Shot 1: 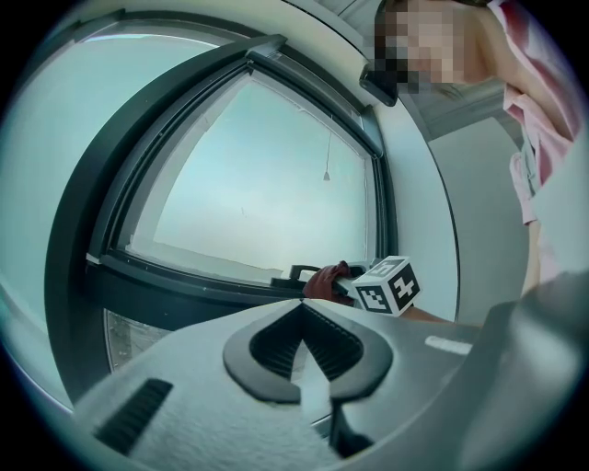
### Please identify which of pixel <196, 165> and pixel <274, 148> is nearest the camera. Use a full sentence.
Looking at pixel <196, 165> and pixel <274, 148>, the camera sits closer to pixel <196, 165>.

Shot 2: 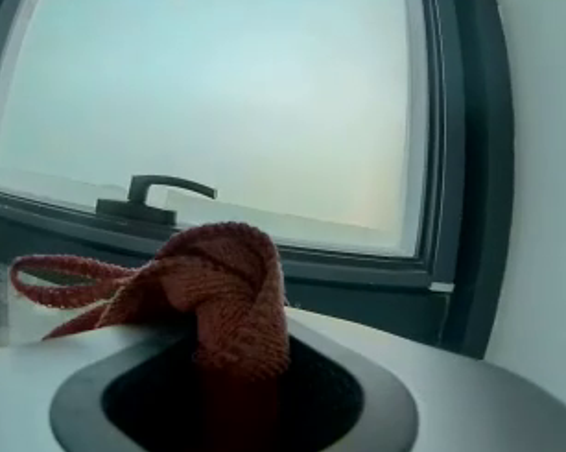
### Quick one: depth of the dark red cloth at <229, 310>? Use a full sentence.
From the look of it, the dark red cloth at <229, 310> is 0.079 m from the camera.

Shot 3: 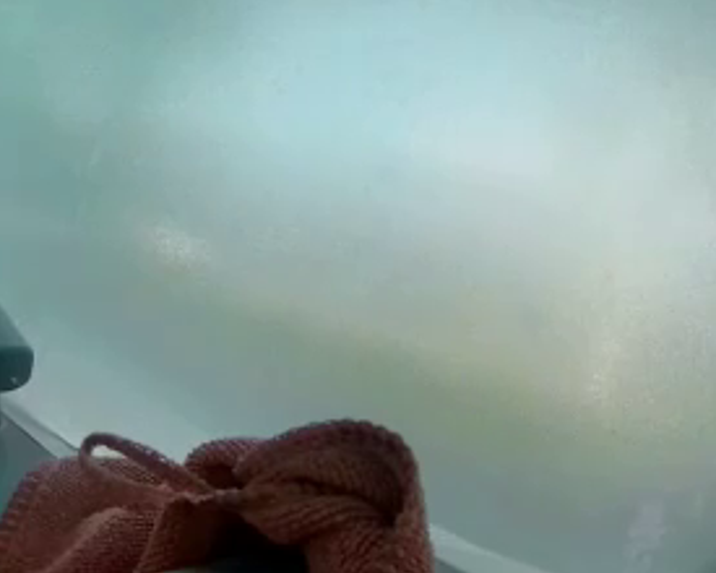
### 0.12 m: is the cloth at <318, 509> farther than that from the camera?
no

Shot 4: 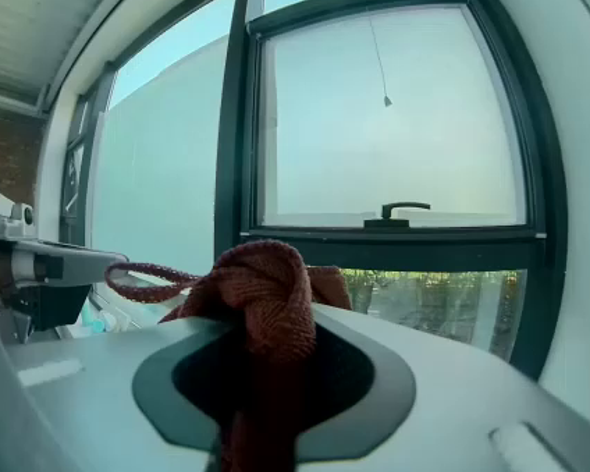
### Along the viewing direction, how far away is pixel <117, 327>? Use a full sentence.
Seen from the camera, pixel <117, 327> lies at a depth of 1.058 m.

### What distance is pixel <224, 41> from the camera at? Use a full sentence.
From the viewpoint of this photo, pixel <224, 41> is 0.715 m away.

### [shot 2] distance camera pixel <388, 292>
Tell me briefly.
The scene depth at pixel <388, 292> is 0.344 m.

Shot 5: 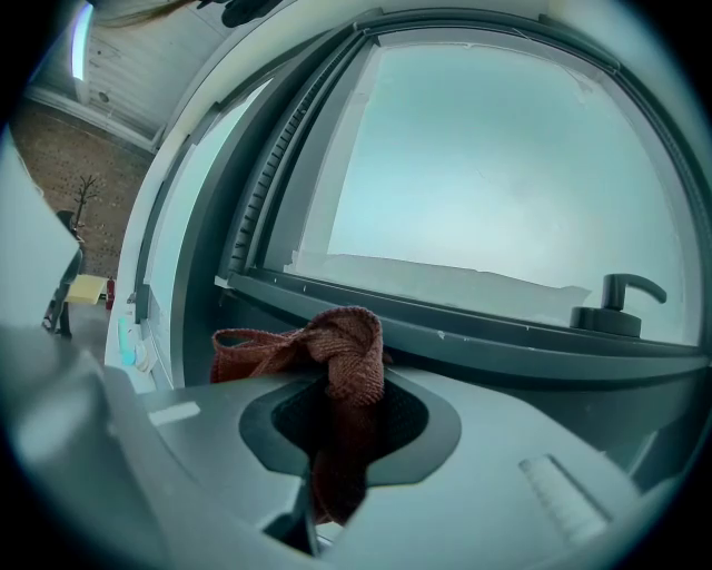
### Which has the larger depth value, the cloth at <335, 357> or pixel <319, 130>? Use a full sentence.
As for the cloth at <335, 357> and pixel <319, 130>, the farther away is pixel <319, 130>.

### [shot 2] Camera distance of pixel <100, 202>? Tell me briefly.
Looking through the camera, pixel <100, 202> is about 0.335 m away.

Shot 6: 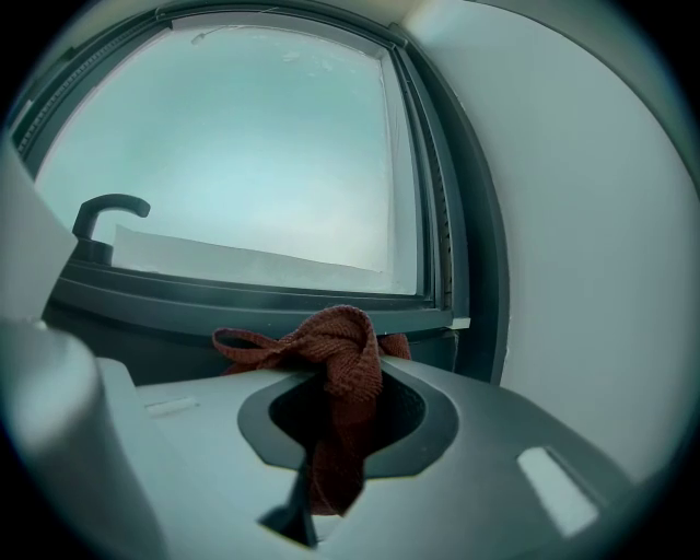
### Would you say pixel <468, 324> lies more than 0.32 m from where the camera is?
no

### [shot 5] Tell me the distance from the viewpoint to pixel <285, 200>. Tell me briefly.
The camera sees pixel <285, 200> at a depth of 0.191 m.

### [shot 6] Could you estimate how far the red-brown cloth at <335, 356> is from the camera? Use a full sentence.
The scene depth at the red-brown cloth at <335, 356> is 0.078 m.

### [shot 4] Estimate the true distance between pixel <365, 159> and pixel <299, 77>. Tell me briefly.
distance from pixel <365, 159> to pixel <299, 77> is roughly 0.387 m

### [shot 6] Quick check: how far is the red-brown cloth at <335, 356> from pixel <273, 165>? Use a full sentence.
Between the red-brown cloth at <335, 356> and pixel <273, 165>, the distance is 0.208 m.

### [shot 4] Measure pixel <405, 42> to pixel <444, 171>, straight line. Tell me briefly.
The distance separating pixel <405, 42> and pixel <444, 171> is roughly 0.448 m.

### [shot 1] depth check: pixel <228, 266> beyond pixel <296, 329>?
yes

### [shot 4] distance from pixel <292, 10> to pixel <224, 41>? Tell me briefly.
As the crow flies, pixel <292, 10> to pixel <224, 41> is 0.433 m.

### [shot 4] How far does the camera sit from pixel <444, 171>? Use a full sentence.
From where the picture was taken, pixel <444, 171> is about 0.501 m away.

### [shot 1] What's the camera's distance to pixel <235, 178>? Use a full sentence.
Seen from the camera, pixel <235, 178> lies at a depth of 0.327 m.

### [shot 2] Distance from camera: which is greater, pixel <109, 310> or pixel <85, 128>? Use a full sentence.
From the camera's viewpoint, the farther of pixel <109, 310> and pixel <85, 128> is pixel <85, 128>.

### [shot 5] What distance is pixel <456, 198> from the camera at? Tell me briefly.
From the lens, pixel <456, 198> is about 0.161 m away.

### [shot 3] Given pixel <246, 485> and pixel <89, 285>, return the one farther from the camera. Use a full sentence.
Between pixel <246, 485> and pixel <89, 285>, the more distant from the lens is pixel <89, 285>.

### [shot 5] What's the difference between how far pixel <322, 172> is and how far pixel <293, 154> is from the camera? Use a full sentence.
From the viewpoint, pixel <322, 172> is farther than pixel <293, 154> by approximately 0.048 m.

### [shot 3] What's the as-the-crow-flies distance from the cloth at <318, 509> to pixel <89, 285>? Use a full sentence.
The direct distance between the cloth at <318, 509> and pixel <89, 285> works out to 0.126 m.

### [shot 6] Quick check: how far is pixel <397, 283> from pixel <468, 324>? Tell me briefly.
Between pixel <397, 283> and pixel <468, 324>, the distance is 0.095 m.

